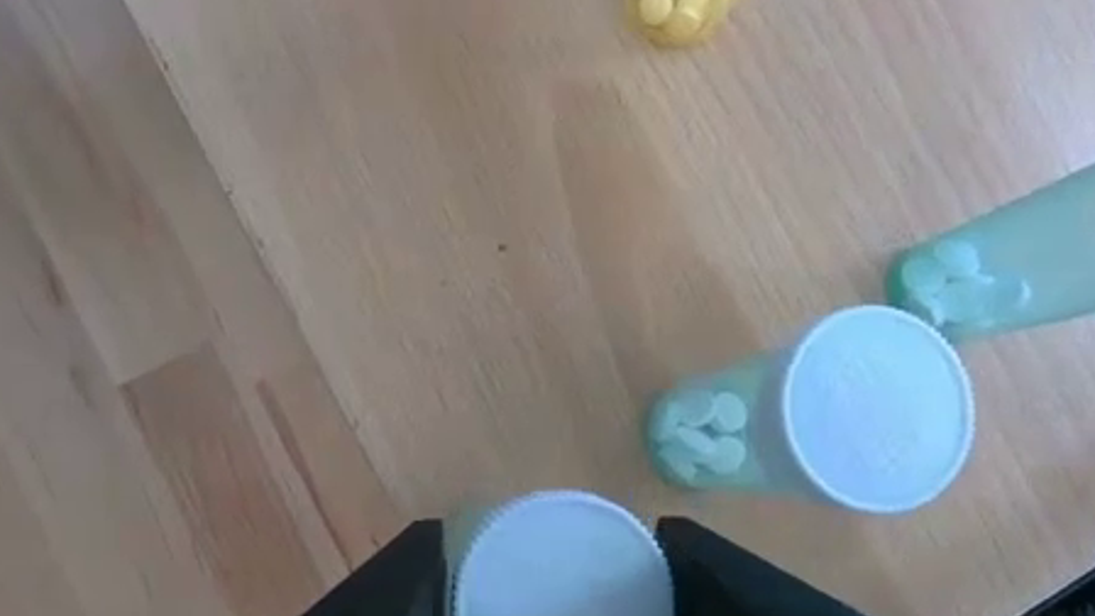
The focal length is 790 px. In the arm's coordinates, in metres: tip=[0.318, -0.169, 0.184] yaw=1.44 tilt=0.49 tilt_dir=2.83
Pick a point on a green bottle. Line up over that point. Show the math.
Green bottle: at (563, 605)
Going straight down, the gripper lands at: (564, 547)
Gap right in the picture ≈ -0.003 m
Gap up in the picture ≈ -0.006 m
Picture right, in the arm's axes = (cos(yaw), sin(yaw)) = (cos(1.44), sin(1.44)) = (0.130, 0.991)
Picture up, in the arm's axes = (-sin(yaw), cos(yaw)) = (-0.991, 0.130)
Move = gap right × picture right + gap up × picture up = -0.003 × (0.130, 0.991) + (-0.006) × (-0.991, 0.130) = (0.006, -0.004) m
Goal = tip + move = (0.318, -0.169) + (0.006, -0.004) = (0.324, -0.173) m
Length of the move = √(0.006² + (-0.004)²) = 0.007 m
Lined up to begin with (within 0.02 m)? 0.007 < 0.02, so yes
